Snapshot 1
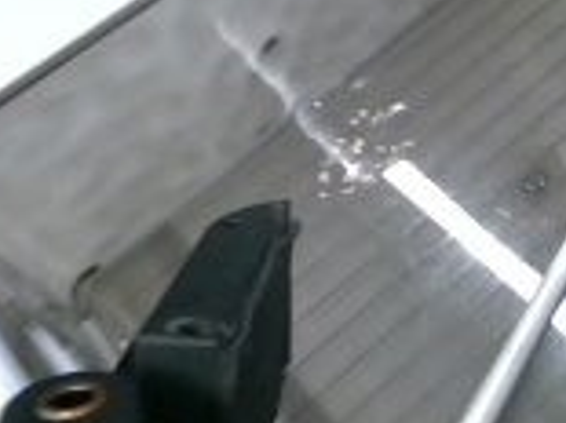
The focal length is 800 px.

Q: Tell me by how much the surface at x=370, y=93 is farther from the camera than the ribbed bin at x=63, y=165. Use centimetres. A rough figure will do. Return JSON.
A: {"result_cm": 4}
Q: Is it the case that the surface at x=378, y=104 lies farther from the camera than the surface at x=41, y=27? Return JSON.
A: {"result": false}
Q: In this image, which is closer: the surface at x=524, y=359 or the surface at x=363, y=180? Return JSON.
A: {"result": "surface at x=524, y=359"}
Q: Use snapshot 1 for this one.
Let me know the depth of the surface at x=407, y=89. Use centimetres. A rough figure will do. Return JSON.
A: {"result_cm": 26}
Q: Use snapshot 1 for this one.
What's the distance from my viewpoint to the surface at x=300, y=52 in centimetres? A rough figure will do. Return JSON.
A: {"result_cm": 25}
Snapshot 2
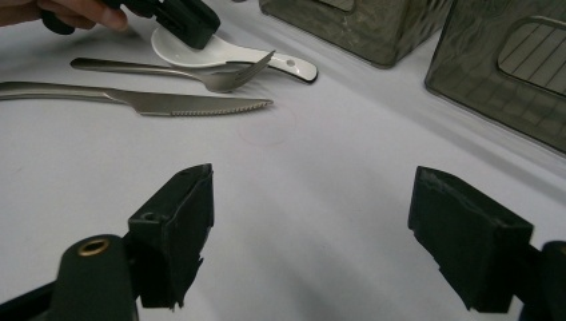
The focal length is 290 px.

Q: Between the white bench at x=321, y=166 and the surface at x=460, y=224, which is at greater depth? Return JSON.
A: {"result": "white bench at x=321, y=166"}
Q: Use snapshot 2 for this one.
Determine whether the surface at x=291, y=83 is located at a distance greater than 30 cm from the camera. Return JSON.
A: {"result": false}
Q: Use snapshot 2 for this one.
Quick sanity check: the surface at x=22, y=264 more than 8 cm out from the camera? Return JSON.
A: {"result": true}
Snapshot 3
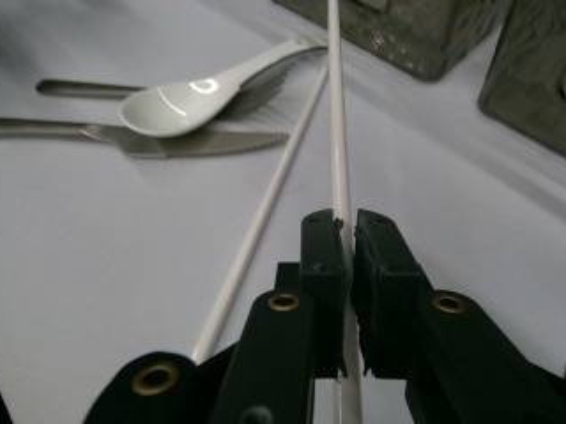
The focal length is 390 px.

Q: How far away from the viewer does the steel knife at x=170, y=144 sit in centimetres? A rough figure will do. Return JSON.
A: {"result_cm": 23}
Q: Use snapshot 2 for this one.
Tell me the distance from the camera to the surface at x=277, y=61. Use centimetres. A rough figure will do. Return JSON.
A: {"result_cm": 22}
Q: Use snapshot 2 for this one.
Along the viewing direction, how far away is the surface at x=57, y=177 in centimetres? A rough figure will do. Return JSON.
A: {"result_cm": 18}
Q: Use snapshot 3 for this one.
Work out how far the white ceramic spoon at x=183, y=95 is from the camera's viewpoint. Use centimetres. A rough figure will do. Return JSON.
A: {"result_cm": 23}
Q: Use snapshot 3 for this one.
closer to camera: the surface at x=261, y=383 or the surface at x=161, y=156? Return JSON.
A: {"result": "surface at x=261, y=383"}
